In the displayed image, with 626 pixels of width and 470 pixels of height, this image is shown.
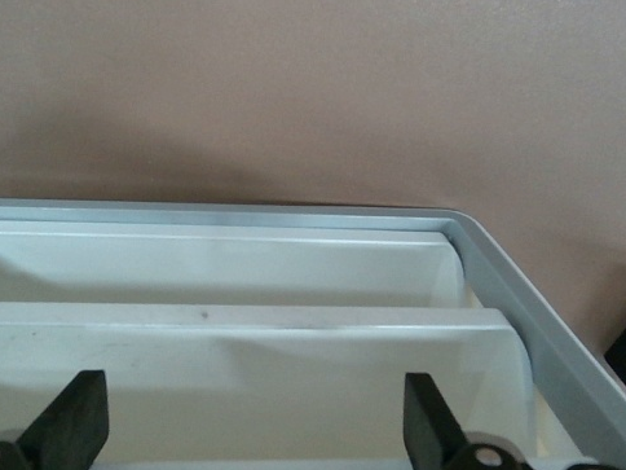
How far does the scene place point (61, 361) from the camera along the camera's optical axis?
184mm

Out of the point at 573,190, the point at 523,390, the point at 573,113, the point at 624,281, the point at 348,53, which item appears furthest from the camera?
the point at 624,281

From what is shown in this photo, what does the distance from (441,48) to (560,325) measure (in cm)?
13.1

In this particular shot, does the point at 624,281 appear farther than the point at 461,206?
Yes

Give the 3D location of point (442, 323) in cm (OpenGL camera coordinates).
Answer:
(5.0, -3.4, -19.6)

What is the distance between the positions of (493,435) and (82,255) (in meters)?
0.20

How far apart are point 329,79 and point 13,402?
0.627 ft

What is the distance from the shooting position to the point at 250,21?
22.0 centimetres

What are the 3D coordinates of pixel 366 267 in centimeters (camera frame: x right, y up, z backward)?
(2.7, -1.6, -26.0)

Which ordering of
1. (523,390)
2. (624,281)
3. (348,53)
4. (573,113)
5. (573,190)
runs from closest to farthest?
1. (523,390)
2. (348,53)
3. (573,113)
4. (573,190)
5. (624,281)

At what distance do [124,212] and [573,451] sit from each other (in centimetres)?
20.6

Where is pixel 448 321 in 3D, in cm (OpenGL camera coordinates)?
(5.2, -3.3, -19.7)

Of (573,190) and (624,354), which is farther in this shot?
(624,354)

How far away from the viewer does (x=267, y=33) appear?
22.3cm

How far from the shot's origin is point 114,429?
0.657 feet

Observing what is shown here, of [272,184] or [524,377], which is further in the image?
[272,184]

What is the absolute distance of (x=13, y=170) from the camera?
0.805 feet

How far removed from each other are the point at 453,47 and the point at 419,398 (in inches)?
6.51

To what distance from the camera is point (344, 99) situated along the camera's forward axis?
0.24m

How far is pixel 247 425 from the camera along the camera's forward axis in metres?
0.21

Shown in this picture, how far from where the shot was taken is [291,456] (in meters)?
0.22

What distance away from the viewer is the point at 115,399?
194 millimetres

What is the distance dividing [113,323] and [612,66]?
0.826 feet
